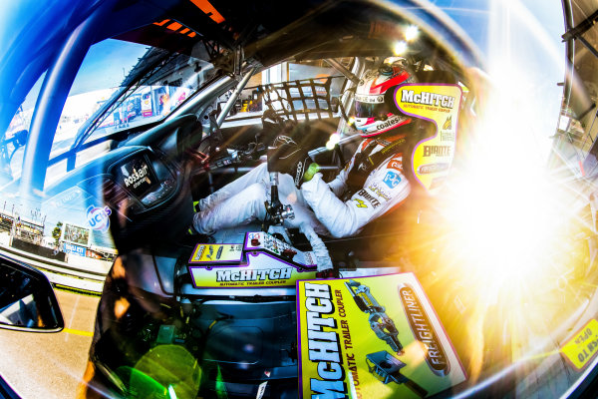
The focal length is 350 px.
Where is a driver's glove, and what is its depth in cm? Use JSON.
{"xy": [289, 162], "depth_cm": 128.5}
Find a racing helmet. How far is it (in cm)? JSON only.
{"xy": [380, 100], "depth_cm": 138.0}
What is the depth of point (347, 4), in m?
1.127
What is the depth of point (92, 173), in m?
0.802
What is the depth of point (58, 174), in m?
0.776
